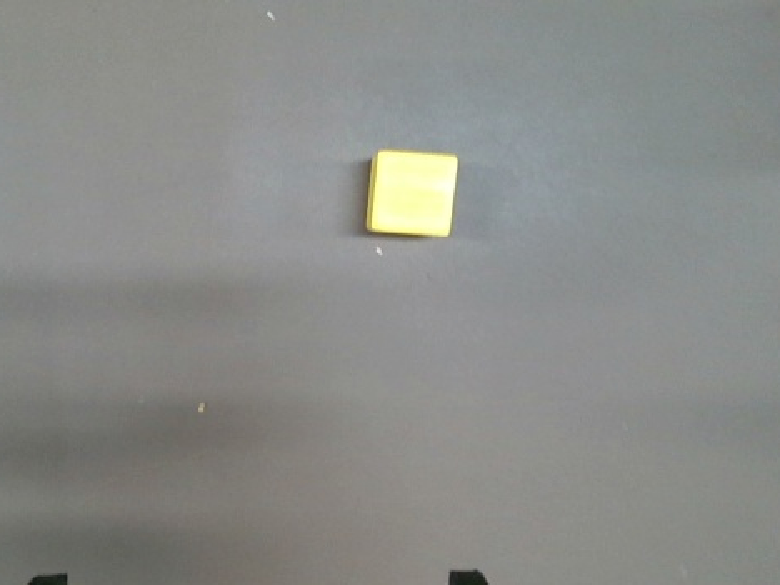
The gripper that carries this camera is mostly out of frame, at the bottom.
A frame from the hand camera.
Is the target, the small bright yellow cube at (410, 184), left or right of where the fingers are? Right
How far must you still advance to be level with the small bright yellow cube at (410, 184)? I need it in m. 0.245 metres
